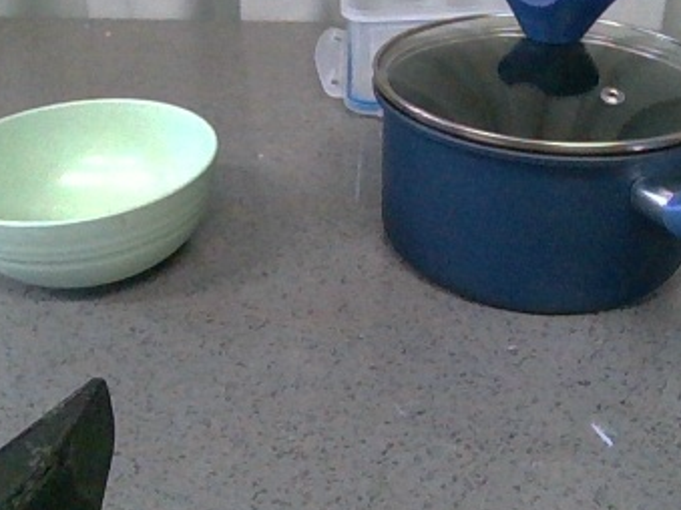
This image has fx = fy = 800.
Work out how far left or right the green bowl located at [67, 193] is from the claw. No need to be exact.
Lining my fingers up with the green bowl located at [67, 193] takes a sideways move of 17cm to the left.
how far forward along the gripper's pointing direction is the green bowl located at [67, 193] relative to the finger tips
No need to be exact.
Along the gripper's pointing direction, the green bowl located at [67, 193] lies ahead of the fingertips by 31cm.
